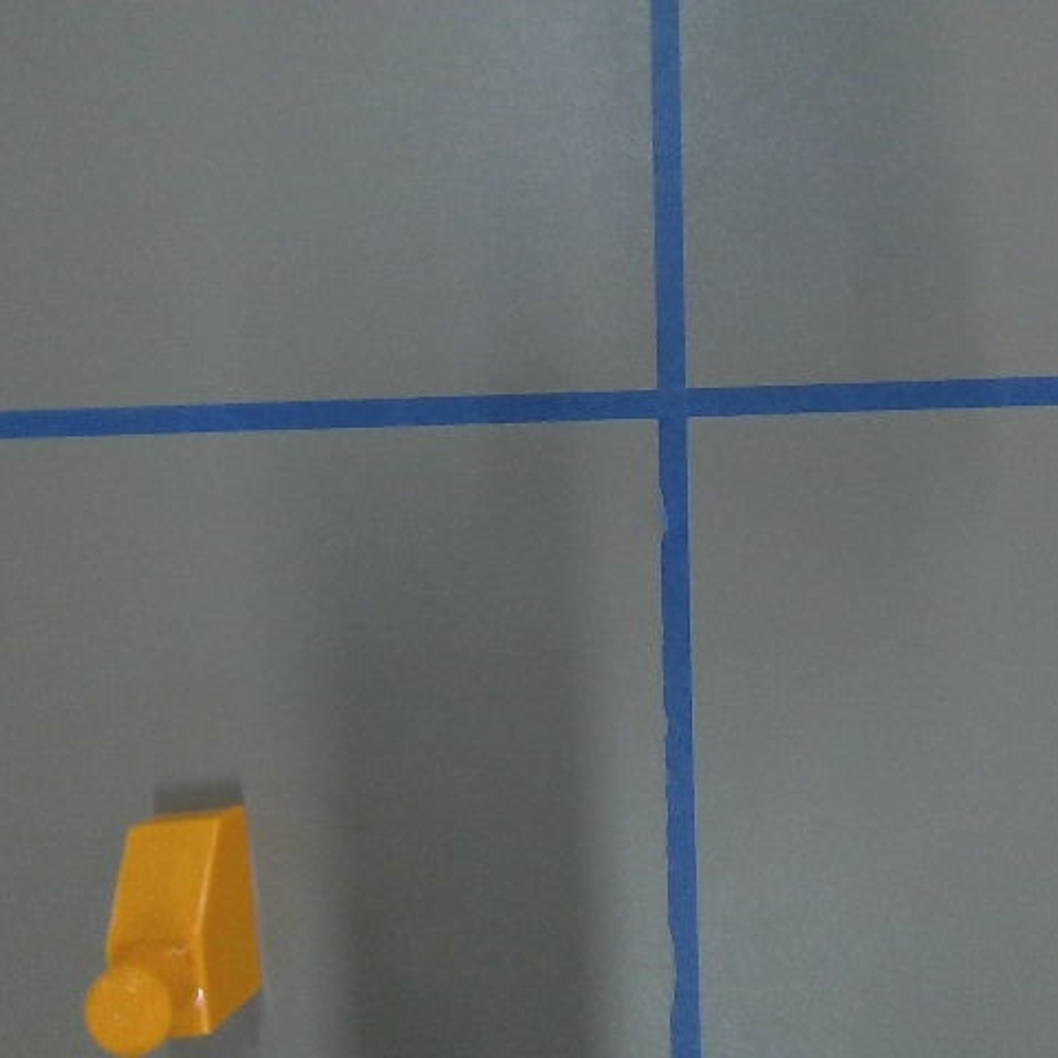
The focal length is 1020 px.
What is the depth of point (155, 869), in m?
0.330
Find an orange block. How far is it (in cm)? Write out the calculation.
Position in the image: (184, 942)
Opposite edges: (108, 939), (255, 925)
Apparent size = √((255 − 108)² + (939 − 925)²) = 148 px
True size ≈ 4.6 cm
Depth = focal length × true size / apparent size = 1020 × 4.6 / 148 = 31.7 cm
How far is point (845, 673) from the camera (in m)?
0.349
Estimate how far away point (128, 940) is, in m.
0.319
